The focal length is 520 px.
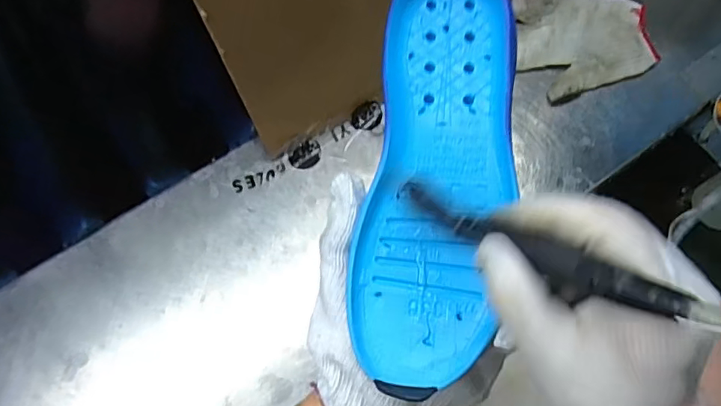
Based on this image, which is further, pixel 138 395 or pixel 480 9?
pixel 138 395

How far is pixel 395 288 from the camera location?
11.02 inches

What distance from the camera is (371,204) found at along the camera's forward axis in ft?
0.93

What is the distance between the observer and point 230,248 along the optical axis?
1.654 feet

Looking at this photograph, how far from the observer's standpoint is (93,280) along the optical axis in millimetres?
501

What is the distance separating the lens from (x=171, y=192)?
527 millimetres

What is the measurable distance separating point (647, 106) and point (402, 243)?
38.5 cm

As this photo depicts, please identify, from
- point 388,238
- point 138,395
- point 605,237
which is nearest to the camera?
point 605,237

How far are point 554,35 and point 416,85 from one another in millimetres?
319

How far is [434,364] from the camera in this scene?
0.27 metres

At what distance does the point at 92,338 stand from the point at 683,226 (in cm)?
52.1

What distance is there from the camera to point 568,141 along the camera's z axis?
0.52 meters

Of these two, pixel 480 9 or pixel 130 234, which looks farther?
pixel 130 234

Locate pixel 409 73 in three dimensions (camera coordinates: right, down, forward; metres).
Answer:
(0.028, -0.073, 0.291)

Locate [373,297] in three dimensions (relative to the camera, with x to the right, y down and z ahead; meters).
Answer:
(0.007, 0.050, 0.278)

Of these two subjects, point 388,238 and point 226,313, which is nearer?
point 388,238

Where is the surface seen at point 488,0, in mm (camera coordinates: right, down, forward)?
(71, -112, 282)

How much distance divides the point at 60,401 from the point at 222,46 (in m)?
0.34

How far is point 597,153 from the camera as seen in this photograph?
1.693 feet

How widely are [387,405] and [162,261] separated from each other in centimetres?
30.7

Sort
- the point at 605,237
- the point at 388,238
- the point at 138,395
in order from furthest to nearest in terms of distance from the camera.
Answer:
the point at 138,395, the point at 388,238, the point at 605,237

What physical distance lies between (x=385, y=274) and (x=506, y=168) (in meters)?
0.09

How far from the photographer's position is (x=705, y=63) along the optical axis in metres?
0.53
